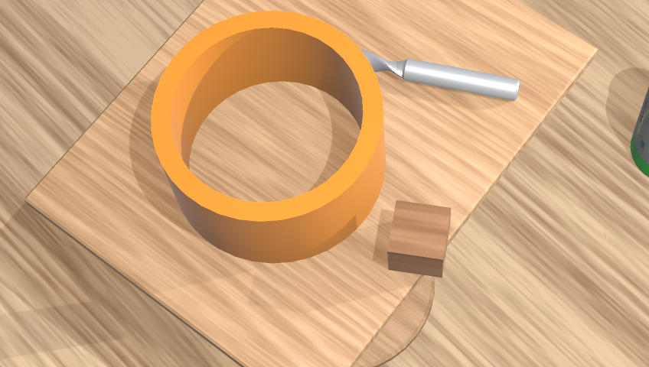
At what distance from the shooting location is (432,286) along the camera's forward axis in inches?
30.96

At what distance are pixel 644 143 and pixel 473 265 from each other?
0.389 ft

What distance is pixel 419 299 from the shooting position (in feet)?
2.569

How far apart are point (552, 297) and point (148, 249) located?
0.291 metres

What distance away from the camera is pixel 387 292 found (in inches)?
22.32

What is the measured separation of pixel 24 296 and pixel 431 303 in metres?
0.235

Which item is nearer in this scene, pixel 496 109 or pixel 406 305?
pixel 496 109

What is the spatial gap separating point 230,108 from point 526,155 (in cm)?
27.0

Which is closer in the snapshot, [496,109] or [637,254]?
[496,109]

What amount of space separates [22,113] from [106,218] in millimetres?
287

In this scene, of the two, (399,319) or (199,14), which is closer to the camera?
(199,14)

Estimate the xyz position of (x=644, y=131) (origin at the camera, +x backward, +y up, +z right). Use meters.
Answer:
(-0.778, 0.029, 0.178)

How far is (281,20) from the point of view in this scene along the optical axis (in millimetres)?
564

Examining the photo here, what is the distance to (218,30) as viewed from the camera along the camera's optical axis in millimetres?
564

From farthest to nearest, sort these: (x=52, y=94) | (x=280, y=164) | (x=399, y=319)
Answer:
1. (x=52, y=94)
2. (x=399, y=319)
3. (x=280, y=164)

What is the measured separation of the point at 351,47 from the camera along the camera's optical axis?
1.827 feet

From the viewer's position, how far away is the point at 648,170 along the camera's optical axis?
31.66 inches

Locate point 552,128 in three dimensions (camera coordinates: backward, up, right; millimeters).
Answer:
(-827, 33, 135)

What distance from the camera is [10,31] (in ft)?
2.873

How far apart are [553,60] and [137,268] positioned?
0.199 meters

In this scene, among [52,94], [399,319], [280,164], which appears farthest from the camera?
[52,94]

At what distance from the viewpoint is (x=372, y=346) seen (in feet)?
2.540

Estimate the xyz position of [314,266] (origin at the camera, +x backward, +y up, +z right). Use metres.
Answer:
(-0.573, -0.034, -0.004)
